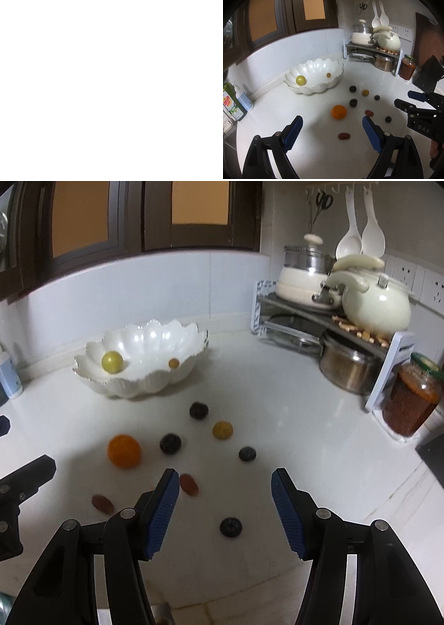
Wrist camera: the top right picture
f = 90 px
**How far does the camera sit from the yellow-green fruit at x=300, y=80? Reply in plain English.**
Estimated at 36.6 cm.

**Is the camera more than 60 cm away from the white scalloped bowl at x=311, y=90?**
No.

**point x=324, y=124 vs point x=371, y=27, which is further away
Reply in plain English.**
Point x=371, y=27 is further.

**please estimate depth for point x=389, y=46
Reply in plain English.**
Maybe 35.2 cm.

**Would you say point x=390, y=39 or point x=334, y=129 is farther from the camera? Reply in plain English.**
Looks like point x=390, y=39.

